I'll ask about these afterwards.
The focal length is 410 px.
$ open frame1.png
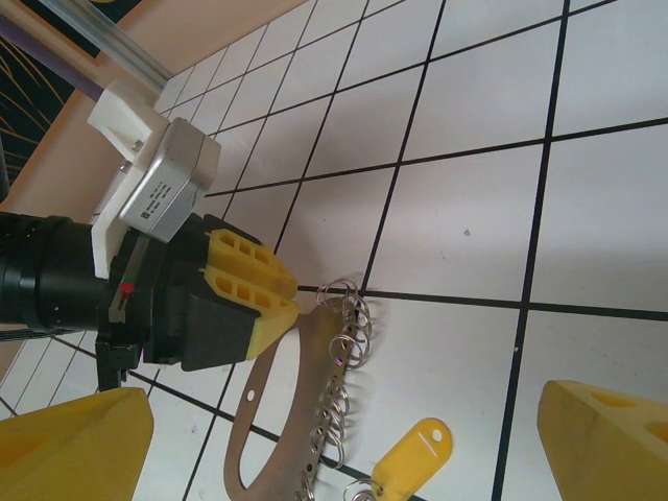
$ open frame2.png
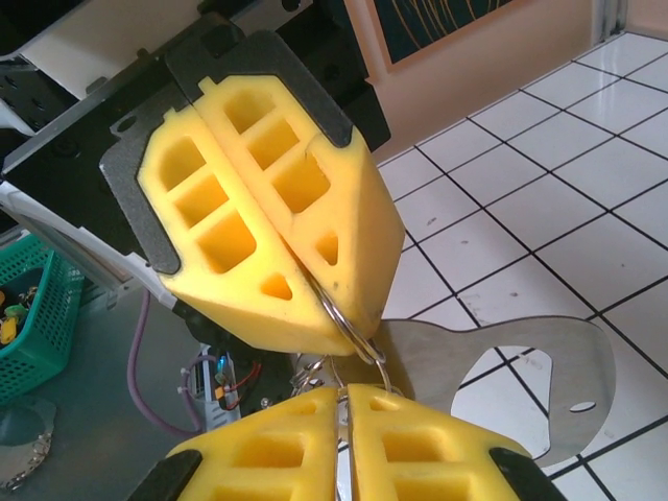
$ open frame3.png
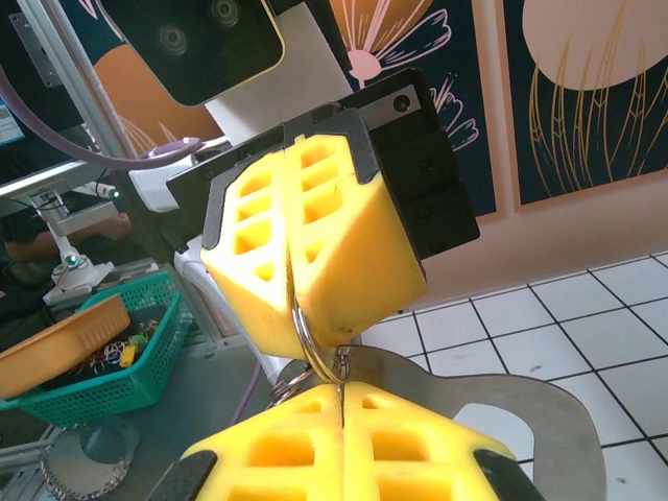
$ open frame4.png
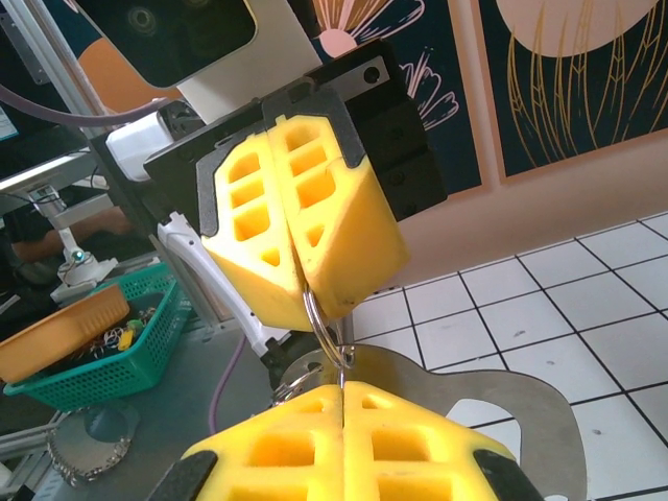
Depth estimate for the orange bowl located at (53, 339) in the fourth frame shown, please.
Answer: 64.9cm
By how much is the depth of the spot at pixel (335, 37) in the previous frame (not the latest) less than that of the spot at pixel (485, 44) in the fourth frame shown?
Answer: 42.0cm
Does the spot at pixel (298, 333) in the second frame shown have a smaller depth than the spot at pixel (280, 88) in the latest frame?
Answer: Yes
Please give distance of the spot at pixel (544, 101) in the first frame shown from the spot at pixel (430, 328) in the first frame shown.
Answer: 15.4cm
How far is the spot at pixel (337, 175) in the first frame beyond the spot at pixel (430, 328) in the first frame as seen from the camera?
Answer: 11.1cm
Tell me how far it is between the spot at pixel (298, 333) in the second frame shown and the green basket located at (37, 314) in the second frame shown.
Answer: 67.7cm
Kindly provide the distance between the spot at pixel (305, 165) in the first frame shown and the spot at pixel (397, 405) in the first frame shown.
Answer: 23.1cm
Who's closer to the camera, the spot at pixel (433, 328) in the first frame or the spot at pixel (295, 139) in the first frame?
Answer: The spot at pixel (433, 328) in the first frame
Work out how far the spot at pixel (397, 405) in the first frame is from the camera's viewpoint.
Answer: 21.8cm
